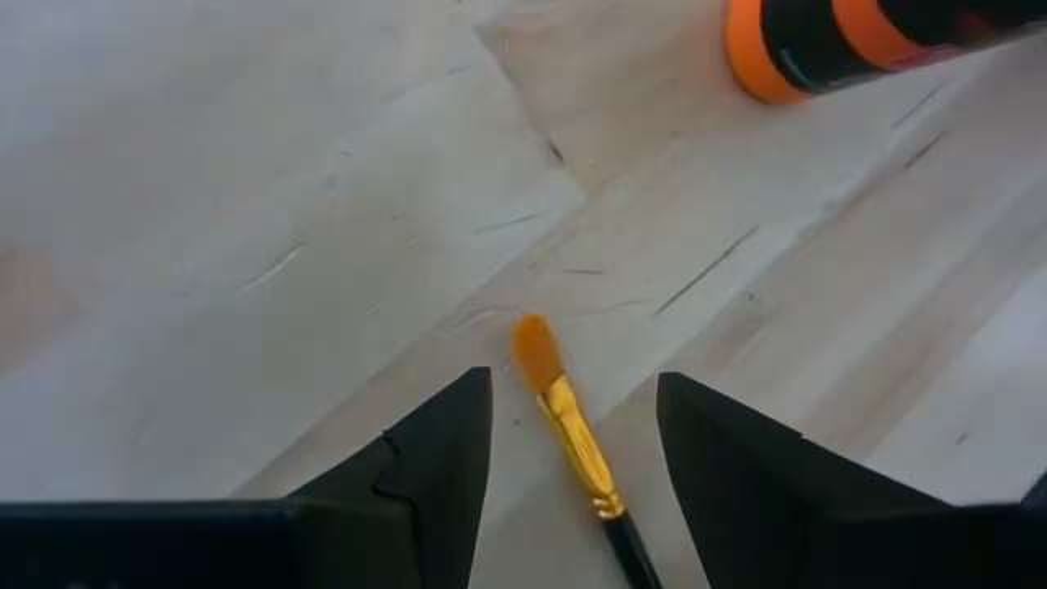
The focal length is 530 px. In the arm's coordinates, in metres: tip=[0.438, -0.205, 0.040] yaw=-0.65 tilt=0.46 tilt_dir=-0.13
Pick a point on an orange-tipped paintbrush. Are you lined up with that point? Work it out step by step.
Orange-tipped paintbrush: pixel (535, 352)
Going straight down, the gripper lands at: (544, 373)
Offset right in the image ≈ -0.003 m
Offset up in the image ≈ 0.005 m
Image right, in the arm's axes = (cos(yaw), sin(yaw)) = (cos(-0.65), sin(-0.65)) = (0.796, -0.605)
Image up, in the arm's axes = (-sin(yaw), cos(yaw)) = (0.605, 0.796)
Move = offset right × image right + offset up × image up = -0.003 × (0.796, -0.605) + 0.005 × (0.605, 0.796) = (0.001, 0.006) m
Target = tip + move = (0.438, -0.205) + (0.001, 0.006) = (0.439, -0.199) m
Distance to move = √(0.001² + 0.006²) = 0.006 m
Lined up (within 0.02 m)? 0.006 < 0.02, so yes
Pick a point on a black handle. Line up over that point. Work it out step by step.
Black handle: pixel (619, 529)
Going straight down, the gripper lands at: (544, 373)
Offset right in the image ≈ 0.020 m
Offset up in the image ≈ -0.043 m
Image right, in the arm's axes = (cos(yaw), sin(yaw)) = (cos(-0.65), sin(-0.65)) = (0.796, -0.605)
Image up, in the arm's axes = (-sin(yaw), cos(yaw)) = (0.605, 0.796)
Move = offset right × image right + offset up × image up = 0.020 × (0.796, -0.605) + (-0.043) × (0.605, 0.796) = (-0.010, -0.046) m
Target = tip + move = (0.438, -0.205) + (-0.010, -0.046) = (0.428, -0.251) m
Distance to move = √((-0.010)² + (-0.046)²) = 0.047 m
Lined up already (within 0.02 m)? 0.047 ≥ 0.02, so no
